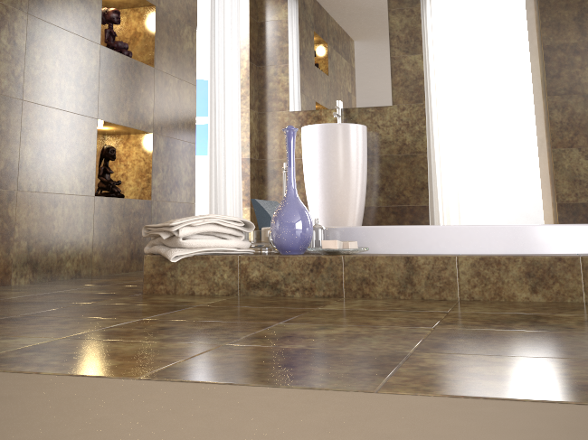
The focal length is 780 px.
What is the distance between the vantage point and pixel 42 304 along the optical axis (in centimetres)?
226

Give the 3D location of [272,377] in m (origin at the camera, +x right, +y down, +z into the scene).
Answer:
(-0.03, 0.21, 1.16)

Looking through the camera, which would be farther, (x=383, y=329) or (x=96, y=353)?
(x=383, y=329)

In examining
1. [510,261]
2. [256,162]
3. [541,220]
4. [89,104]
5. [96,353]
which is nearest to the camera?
[96,353]

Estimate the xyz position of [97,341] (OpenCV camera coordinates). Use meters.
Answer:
(-0.36, 0.22, 1.51)

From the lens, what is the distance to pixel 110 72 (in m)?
3.72

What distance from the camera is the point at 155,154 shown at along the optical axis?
420 centimetres

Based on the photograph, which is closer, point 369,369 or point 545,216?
point 369,369

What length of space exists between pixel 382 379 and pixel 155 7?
136 inches

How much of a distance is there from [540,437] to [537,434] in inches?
0.6

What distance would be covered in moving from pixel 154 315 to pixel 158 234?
655mm

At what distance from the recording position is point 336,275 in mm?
2445

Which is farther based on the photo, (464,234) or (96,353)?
(464,234)

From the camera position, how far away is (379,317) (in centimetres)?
190

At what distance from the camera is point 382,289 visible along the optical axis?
7.89 feet

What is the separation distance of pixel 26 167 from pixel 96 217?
588 mm

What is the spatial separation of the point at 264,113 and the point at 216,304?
376 centimetres

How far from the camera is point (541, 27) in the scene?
533cm

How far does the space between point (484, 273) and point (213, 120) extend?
9.33ft

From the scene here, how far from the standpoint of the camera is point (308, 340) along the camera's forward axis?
1.53 m

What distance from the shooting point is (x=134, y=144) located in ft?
13.8

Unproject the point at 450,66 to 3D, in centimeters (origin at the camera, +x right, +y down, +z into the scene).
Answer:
(112, -108, 550)

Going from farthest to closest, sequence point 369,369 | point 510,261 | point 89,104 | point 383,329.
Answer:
1. point 89,104
2. point 510,261
3. point 383,329
4. point 369,369
